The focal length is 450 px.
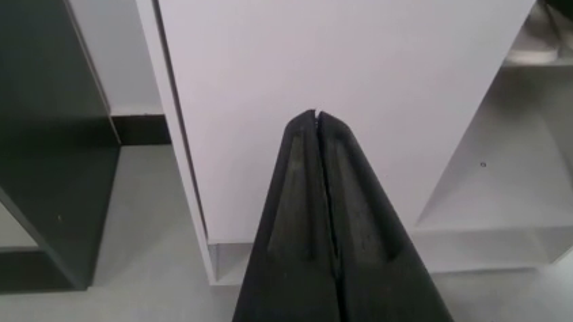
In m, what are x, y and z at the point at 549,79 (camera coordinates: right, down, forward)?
(0.301, -0.093, 0.504)

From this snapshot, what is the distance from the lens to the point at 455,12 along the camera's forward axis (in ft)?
0.764

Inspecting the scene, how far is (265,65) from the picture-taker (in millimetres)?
254

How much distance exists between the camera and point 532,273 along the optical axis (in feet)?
1.794

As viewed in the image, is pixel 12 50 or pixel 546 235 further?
pixel 546 235

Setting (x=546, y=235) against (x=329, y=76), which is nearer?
(x=329, y=76)

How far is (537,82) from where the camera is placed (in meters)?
0.526

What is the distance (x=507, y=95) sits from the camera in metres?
0.540

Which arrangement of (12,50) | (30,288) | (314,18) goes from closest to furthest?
(314,18) < (12,50) < (30,288)

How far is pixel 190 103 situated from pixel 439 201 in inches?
11.64

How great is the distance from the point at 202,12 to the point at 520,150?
41.5cm

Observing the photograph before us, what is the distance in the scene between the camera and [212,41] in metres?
0.237

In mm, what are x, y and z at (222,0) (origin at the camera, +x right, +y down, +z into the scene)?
(-32, -80, 217)

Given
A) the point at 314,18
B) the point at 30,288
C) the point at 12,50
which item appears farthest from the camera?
the point at 30,288

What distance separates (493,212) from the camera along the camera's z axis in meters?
0.454

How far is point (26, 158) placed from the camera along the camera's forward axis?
369 millimetres

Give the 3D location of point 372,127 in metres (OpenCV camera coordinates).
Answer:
(0.059, -0.023, 0.305)

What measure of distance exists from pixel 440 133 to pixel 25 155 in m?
0.333

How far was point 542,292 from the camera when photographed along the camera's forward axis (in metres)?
0.534

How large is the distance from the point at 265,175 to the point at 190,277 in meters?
0.236

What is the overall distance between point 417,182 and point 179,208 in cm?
32.8

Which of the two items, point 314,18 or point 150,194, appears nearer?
point 314,18

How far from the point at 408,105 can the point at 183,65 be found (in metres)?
0.144
